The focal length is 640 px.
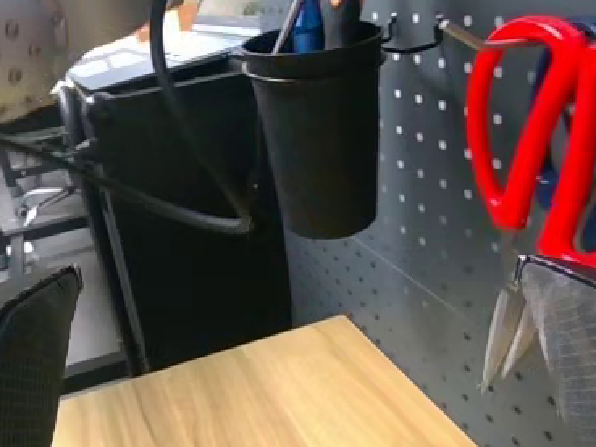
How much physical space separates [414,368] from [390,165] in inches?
6.47

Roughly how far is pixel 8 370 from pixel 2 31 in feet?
0.563

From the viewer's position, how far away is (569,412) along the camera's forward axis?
94 mm

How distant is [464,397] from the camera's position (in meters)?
0.440

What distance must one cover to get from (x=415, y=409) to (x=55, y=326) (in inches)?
16.69

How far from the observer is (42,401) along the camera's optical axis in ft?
0.276

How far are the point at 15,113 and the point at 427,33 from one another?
0.754 feet

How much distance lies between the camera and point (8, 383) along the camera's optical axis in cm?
7.3

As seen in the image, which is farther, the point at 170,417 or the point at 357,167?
the point at 170,417

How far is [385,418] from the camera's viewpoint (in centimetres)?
47.2

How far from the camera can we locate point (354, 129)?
351mm

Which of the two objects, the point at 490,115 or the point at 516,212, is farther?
the point at 490,115

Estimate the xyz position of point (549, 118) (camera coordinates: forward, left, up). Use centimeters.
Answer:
(24.2, -9.2, 3.9)

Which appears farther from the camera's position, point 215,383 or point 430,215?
point 215,383

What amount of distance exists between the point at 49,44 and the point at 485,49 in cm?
17.3

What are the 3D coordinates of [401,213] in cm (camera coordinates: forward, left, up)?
(44.9, -7.1, 0.7)

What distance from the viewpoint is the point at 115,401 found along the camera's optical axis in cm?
53.0

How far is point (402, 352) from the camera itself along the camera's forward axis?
0.510m

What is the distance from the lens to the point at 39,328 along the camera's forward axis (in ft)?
0.277

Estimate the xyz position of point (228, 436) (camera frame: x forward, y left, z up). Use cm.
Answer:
(47.3, 5.2, -16.0)

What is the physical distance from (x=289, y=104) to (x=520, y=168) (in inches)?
5.21

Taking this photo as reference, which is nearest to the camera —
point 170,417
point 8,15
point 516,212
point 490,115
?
point 8,15

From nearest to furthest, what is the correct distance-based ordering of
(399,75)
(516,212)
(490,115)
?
1. (516,212)
2. (490,115)
3. (399,75)
